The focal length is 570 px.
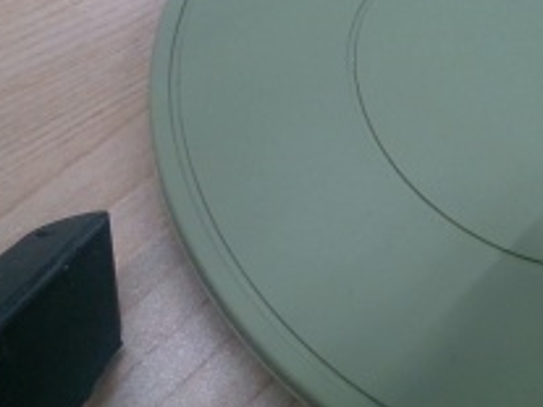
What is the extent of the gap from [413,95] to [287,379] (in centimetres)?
6.1

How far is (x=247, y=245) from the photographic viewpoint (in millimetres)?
96

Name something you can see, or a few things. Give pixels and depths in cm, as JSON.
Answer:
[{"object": "top plate", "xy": [486, 150], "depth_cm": 10.9}]

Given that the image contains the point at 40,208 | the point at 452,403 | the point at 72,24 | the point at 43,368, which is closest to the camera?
the point at 43,368

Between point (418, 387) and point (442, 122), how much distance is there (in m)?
0.052

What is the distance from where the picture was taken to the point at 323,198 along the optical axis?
0.333ft

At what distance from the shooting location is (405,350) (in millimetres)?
91

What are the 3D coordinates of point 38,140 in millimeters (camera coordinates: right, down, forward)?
(-47, -13, 117)

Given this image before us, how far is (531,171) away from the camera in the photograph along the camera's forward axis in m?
0.108

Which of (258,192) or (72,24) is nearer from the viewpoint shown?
(258,192)

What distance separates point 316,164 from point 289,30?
2.5 cm

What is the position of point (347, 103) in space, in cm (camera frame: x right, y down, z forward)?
(1.5, -1.9, 11.1)

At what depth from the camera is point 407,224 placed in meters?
0.101

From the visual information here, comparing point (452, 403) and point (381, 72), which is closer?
point (452, 403)

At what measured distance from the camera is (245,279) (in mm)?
94

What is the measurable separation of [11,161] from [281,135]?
0.175 feet

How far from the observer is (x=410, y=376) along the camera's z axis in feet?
0.293

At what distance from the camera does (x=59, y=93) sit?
4.82 inches
